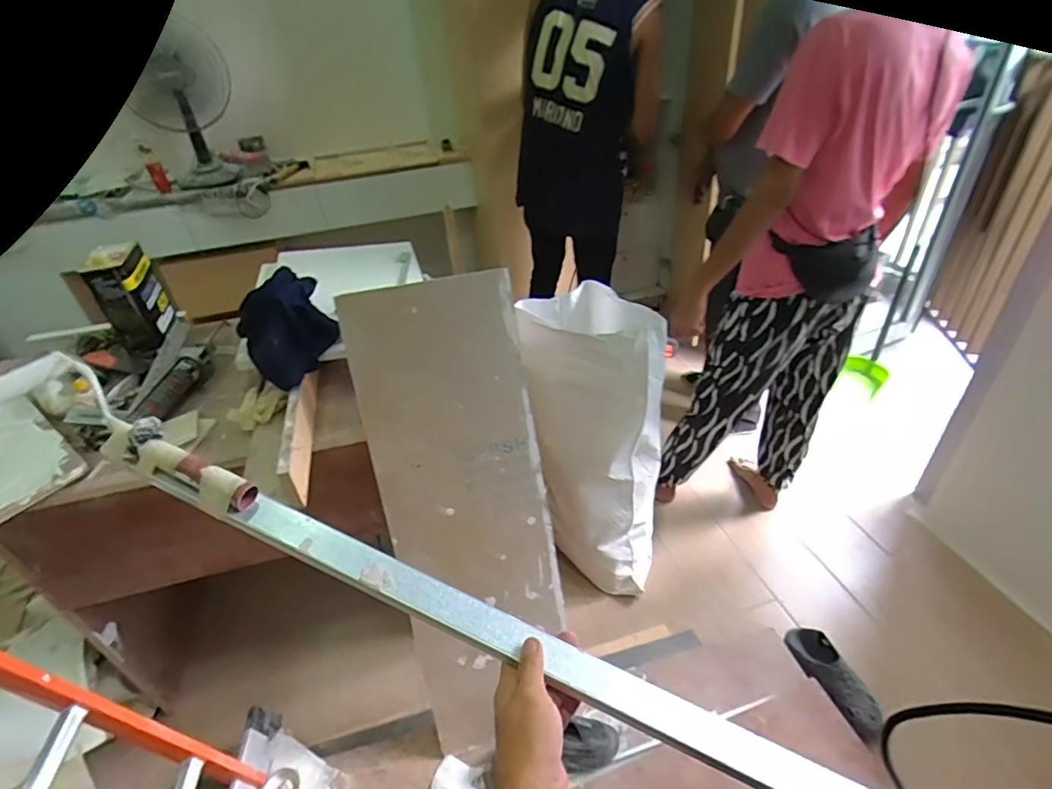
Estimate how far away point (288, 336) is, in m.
0.96
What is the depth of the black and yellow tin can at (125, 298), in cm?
120.9
